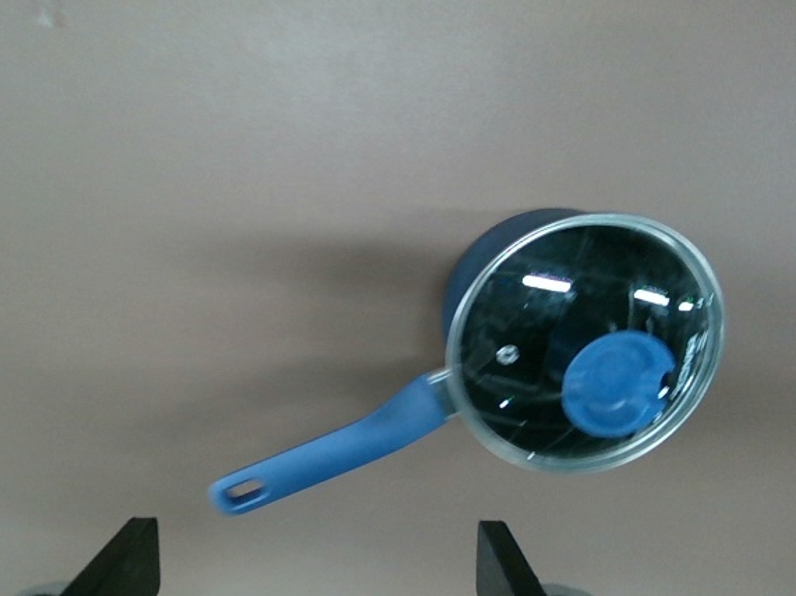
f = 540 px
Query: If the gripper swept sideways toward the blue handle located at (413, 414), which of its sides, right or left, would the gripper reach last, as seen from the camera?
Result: Right
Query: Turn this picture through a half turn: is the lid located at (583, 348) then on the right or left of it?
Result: Left
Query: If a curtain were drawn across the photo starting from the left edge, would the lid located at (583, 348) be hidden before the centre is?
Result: No
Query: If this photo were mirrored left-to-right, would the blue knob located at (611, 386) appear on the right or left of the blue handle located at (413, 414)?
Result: Left
